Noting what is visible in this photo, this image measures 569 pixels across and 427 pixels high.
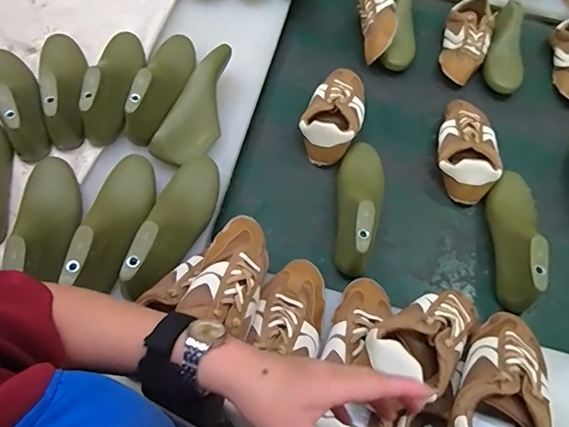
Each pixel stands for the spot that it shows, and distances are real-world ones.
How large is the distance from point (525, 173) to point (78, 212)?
808 mm

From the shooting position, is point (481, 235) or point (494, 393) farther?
point (481, 235)

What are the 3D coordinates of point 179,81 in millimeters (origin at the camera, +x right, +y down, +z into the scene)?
(-195, -245, 798)

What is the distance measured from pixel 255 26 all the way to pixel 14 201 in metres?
0.569

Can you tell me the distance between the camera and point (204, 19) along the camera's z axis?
3.044 feet

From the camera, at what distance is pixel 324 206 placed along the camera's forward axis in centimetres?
78.3

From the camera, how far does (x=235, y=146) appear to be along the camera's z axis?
0.777 metres

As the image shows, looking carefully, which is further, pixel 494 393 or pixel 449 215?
pixel 449 215

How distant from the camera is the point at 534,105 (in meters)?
0.979

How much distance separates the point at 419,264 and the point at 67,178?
0.595m

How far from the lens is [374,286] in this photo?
2.103 feet

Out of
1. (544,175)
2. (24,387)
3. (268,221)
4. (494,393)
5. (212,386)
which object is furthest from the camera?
(544,175)

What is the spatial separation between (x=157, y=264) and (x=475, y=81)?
0.820 m

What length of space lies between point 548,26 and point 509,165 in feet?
1.523

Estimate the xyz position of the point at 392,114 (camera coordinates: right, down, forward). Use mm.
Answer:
(220, -205, 917)

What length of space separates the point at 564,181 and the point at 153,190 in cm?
76.3

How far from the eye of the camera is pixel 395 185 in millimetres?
839

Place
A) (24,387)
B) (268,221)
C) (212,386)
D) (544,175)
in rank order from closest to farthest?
(24,387) → (212,386) → (268,221) → (544,175)

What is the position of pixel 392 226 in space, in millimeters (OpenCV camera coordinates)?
(193, 23, 798)

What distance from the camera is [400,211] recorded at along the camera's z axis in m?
0.815

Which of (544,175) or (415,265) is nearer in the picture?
(415,265)

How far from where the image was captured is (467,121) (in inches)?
34.03

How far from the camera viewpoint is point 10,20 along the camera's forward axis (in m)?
0.865
